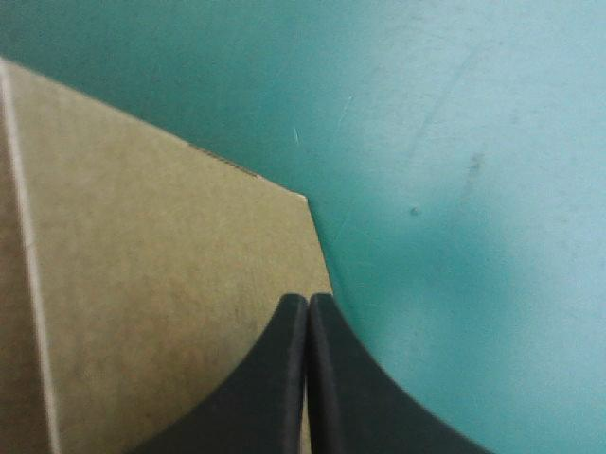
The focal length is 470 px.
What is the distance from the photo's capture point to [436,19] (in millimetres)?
236

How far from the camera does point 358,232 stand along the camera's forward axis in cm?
24.9

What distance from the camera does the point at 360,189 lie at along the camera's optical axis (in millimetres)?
248

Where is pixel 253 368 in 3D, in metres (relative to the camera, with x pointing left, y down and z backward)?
(0.009, 0.029, -0.083)

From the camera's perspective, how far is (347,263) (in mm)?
250

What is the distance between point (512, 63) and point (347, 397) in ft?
0.664

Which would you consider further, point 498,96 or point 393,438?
point 498,96

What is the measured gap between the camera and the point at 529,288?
0.726 feet

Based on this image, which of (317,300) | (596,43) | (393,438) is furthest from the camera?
(596,43)

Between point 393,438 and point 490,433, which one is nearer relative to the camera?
point 393,438

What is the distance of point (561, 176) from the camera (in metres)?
0.218

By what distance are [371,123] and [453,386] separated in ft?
0.455

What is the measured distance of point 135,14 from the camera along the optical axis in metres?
0.288

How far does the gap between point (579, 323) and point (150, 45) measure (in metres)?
0.275

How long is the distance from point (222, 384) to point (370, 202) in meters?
0.178

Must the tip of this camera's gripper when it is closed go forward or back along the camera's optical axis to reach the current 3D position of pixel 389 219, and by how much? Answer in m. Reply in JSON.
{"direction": "forward", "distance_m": 0.121}

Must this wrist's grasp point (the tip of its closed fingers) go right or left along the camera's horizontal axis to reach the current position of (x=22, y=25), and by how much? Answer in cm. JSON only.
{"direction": "left", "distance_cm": 18.9}

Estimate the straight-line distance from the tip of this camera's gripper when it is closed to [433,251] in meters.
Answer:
0.132

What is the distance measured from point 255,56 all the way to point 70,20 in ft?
0.436

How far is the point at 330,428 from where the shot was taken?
6.6 cm

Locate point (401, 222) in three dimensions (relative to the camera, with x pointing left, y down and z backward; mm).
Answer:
(-51, 9, -242)

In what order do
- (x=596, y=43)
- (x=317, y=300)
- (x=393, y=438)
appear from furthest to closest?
(x=596, y=43) > (x=317, y=300) > (x=393, y=438)

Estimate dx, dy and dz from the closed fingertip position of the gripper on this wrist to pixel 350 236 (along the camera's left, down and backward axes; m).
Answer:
(-0.025, -0.015, -0.127)

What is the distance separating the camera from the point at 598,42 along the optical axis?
0.212m

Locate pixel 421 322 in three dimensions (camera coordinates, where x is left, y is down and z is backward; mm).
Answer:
(-61, 59, -238)

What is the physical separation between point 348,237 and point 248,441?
192mm

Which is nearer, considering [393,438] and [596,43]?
[393,438]
